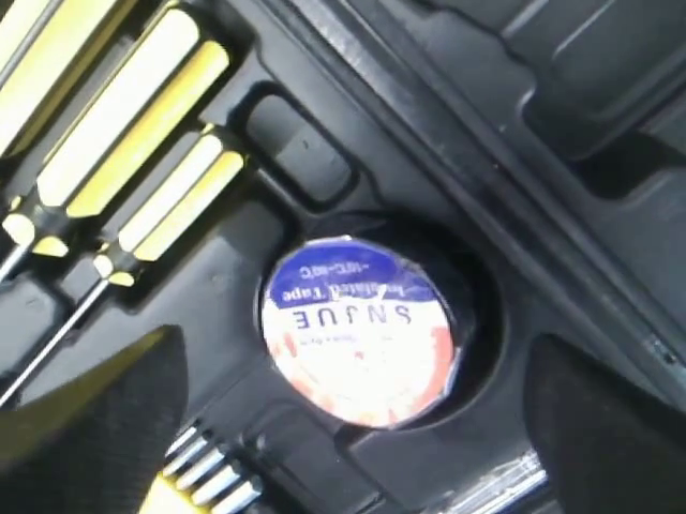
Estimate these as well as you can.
the spot at (205,432) or the spot at (684,356) nearer to camera
1: the spot at (205,432)
2: the spot at (684,356)
2: the spot at (684,356)
the spot at (35,64) or the spot at (64,387) nearer to camera
1: the spot at (35,64)
2: the spot at (64,387)
2: the spot at (64,387)
the spot at (565,95) or the spot at (148,446) nearer to camera
1: the spot at (148,446)
2: the spot at (565,95)
1: the spot at (148,446)
Estimate depth: the spot at (446,339).
1: 13 cm
2: 9 cm
1: 13 cm
